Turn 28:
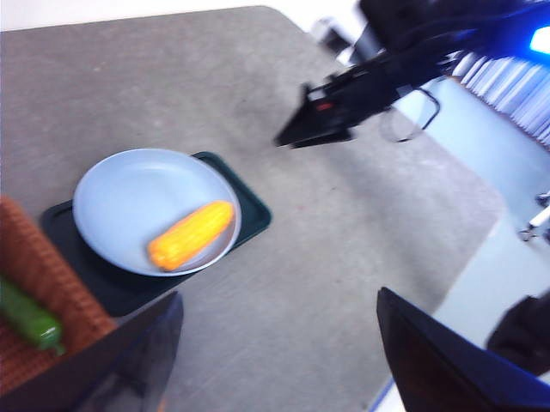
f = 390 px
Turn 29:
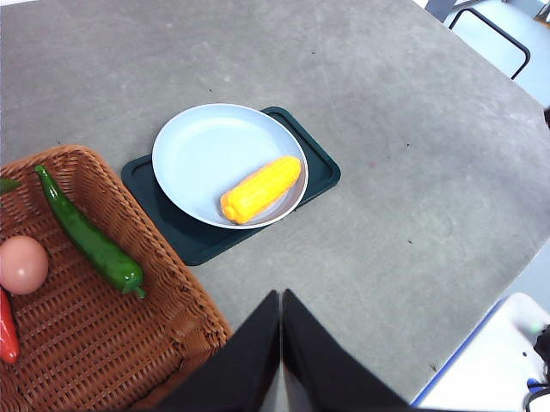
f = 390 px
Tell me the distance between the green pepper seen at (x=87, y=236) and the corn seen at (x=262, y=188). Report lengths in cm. 20.9
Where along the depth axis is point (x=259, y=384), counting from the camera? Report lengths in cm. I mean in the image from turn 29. 8.1
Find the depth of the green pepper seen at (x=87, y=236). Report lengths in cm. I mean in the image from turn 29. 40.5
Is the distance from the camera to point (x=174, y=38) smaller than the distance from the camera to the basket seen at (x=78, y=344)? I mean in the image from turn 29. no
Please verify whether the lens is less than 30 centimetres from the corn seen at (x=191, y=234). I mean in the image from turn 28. no
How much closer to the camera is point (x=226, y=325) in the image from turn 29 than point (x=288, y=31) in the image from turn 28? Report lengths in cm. 68.5
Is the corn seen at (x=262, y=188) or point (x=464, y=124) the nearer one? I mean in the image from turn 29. corn seen at (x=262, y=188)
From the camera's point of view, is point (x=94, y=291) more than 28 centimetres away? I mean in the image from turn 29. yes
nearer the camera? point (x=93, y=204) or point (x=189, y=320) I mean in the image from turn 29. point (x=189, y=320)
